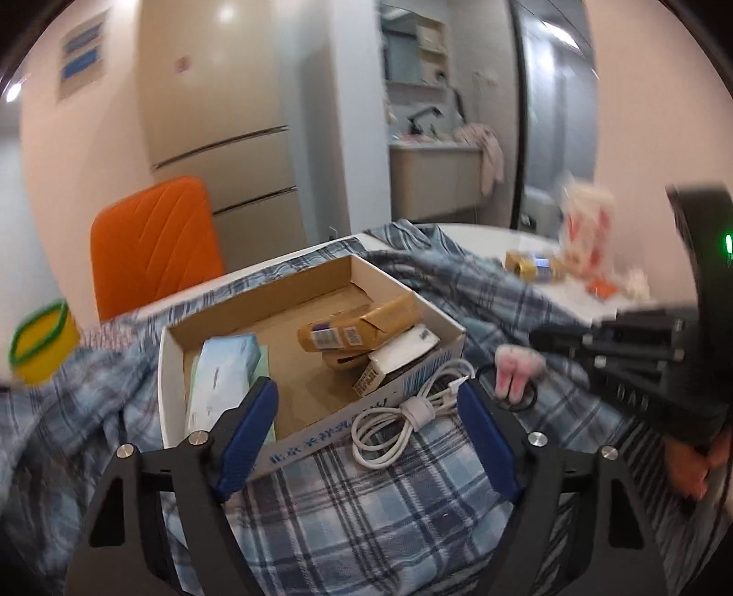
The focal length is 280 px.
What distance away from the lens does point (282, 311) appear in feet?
1.04

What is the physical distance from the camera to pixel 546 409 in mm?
184

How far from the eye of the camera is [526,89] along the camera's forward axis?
1200 millimetres

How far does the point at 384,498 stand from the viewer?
0.497ft

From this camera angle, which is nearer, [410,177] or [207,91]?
[207,91]

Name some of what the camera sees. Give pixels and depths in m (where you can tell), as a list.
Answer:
- coiled white cable [403, 412]
- orange chair [151, 239]: 0.397 m
- open cardboard box [316, 271]: 0.324 m
- blue plaid shirt [366, 504]: 0.149 m

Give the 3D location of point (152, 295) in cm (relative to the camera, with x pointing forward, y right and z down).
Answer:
(43.9, -41.9, -2.0)

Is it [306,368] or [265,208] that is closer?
[306,368]

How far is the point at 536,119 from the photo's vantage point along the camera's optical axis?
218.6cm

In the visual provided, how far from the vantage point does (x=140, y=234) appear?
390 mm

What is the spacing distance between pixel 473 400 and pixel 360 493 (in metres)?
0.12

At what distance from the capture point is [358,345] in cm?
17.1

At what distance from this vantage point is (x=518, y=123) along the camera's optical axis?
1351mm

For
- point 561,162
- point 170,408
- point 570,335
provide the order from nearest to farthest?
1. point 570,335
2. point 170,408
3. point 561,162

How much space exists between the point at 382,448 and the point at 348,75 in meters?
1.30

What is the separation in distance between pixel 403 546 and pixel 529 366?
16.6 centimetres

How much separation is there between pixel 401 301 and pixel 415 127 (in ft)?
5.97

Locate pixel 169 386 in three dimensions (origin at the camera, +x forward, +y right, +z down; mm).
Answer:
(196, -171, 70)
